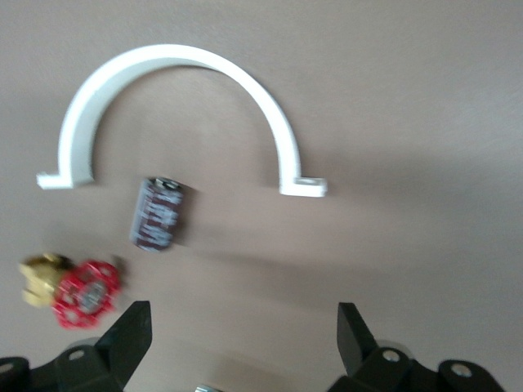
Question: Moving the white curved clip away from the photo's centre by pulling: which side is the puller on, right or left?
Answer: left

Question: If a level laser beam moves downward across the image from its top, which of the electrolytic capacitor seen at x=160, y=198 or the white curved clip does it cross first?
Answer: the white curved clip

